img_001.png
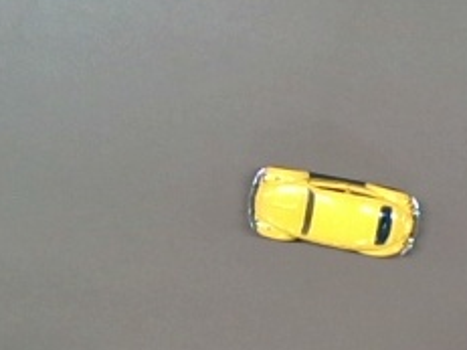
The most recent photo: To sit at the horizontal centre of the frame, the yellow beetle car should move left.
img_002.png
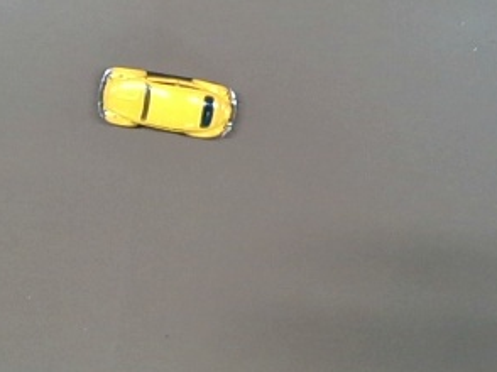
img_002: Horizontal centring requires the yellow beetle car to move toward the right.
